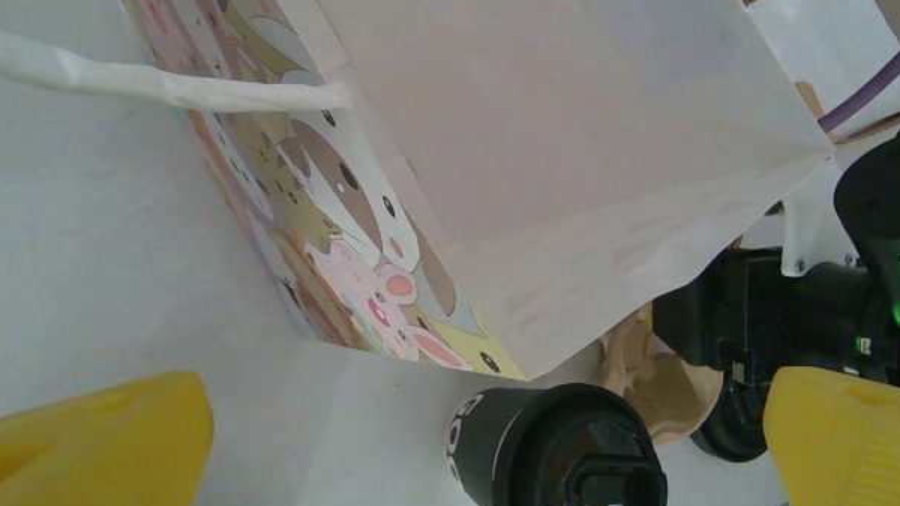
The coffee at x=560, y=467 is to the right of the end effector, true? Answer yes or no.
Answer: yes
Along the gripper's forward direction, how far do the fingertips have left to the coffee at x=560, y=467? Measure in centimetres. No need to be exact.
Answer: 11
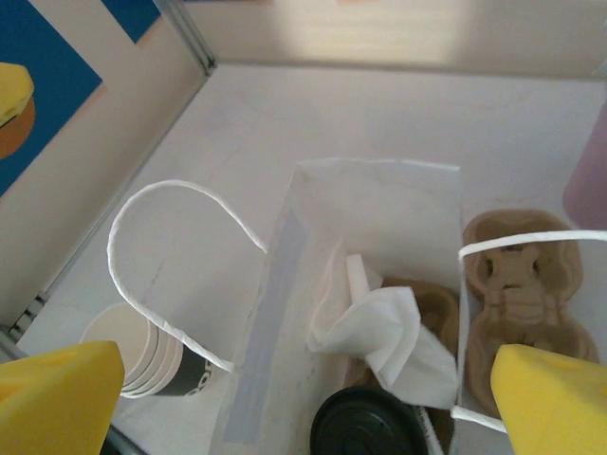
The paper bag at x=274, y=312 is to the right of the end effector, true? Answer yes or no.
Answer: no
Along the gripper's forward direction, how far do the fingertips have left to the brown cardboard cup carrier at x=517, y=285? Measure in centimetres. No need to be exact.
Answer: 27
